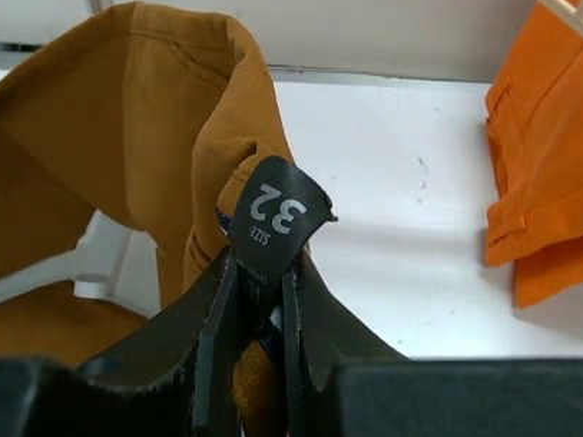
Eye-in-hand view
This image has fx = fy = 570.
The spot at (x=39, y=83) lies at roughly 36.1 cm from the camera.
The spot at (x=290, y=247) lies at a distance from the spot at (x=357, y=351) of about 4.5 cm.
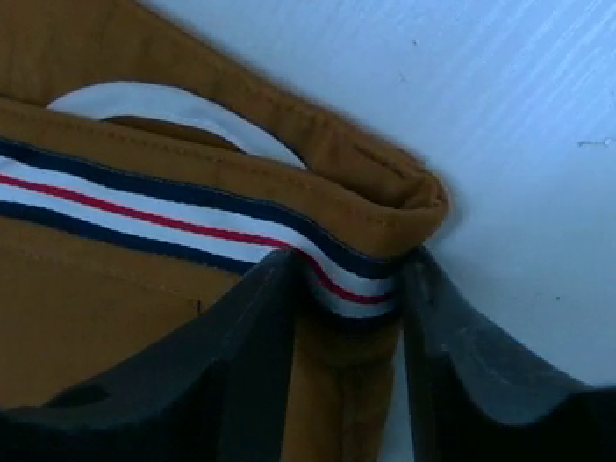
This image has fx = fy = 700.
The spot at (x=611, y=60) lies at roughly 12.0 cm from the camera.
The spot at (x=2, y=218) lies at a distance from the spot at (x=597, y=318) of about 13.7 cm.
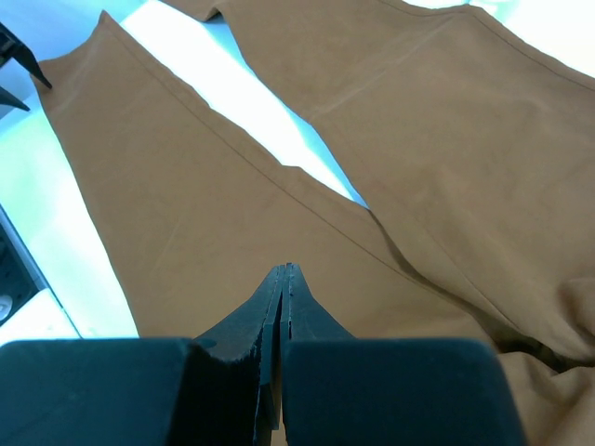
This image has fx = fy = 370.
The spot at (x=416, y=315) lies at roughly 27.9 cm from the camera.
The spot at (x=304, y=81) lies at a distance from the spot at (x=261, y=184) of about 14.3 cm.
